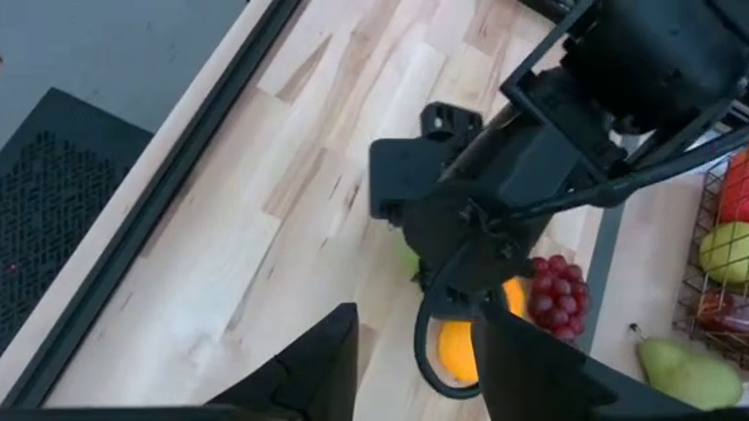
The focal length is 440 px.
**Question:** How far is the green pear at (x=691, y=377) from my fingertips? Write numbers in words.
**Answer:** four hundred forty-five millimetres

